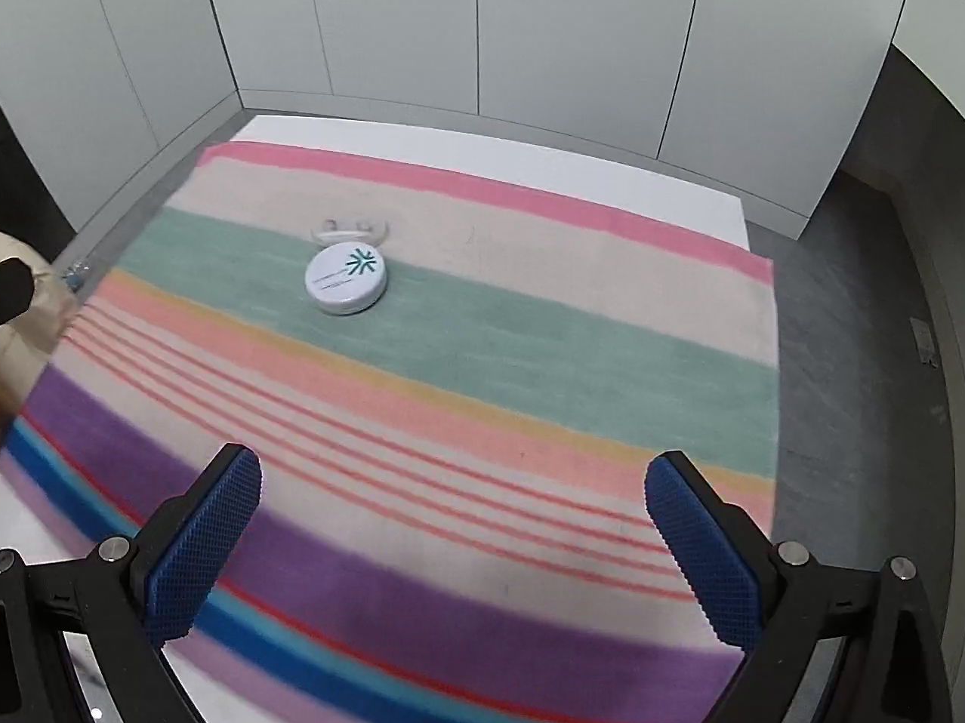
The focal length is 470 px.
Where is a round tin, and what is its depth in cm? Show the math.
Position in the image: (346, 278)
Endpoints: (306, 291), (385, 266)
Apparent span = √((385 - 306)² + (291 - 266)²) = 83 px
Physical span ≈ 5.6 cm
Distance = focal length · physical span / apparent span = 470 · 5.6 / 83 = 31.7 cm
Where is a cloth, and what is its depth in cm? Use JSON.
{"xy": [418, 416], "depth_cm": 26.4}
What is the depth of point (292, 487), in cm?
24.0
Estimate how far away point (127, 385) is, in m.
0.28
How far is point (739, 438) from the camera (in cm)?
24.1
